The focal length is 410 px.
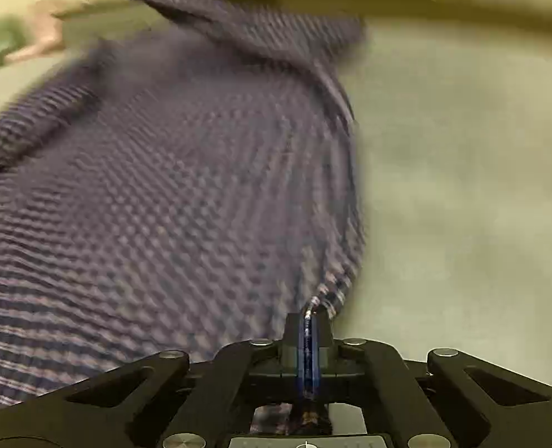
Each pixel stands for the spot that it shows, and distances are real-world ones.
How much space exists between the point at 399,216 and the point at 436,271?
0.155 feet

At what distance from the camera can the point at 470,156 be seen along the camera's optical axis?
0.924ft

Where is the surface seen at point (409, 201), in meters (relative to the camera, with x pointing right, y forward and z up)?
(0.082, 0.250, 0.015)

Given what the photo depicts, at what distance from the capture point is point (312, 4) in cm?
137.3

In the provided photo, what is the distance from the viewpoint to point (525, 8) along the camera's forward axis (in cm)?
114.9

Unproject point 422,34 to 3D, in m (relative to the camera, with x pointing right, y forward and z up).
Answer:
(0.213, 0.550, 0.287)

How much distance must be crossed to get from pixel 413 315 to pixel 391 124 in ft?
0.639

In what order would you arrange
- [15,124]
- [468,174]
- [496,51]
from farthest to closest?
[496,51] > [15,124] > [468,174]

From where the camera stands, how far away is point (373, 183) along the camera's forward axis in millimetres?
267

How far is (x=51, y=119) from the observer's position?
394 millimetres

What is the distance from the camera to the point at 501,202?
0.239 metres

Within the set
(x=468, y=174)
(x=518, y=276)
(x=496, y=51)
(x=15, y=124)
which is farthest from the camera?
(x=496, y=51)

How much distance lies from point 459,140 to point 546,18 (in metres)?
1.362

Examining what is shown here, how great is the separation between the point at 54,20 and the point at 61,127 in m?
2.097

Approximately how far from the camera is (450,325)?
6.97 inches

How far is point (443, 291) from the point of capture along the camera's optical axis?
19.3cm

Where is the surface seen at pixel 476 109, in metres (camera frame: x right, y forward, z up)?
(0.183, 0.345, 0.108)

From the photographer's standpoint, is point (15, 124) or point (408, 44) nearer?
point (15, 124)

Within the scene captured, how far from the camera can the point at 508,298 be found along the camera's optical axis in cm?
18.3

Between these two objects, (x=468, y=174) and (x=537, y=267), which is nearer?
(x=537, y=267)

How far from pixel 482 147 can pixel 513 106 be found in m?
0.104

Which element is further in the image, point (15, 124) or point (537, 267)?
point (15, 124)
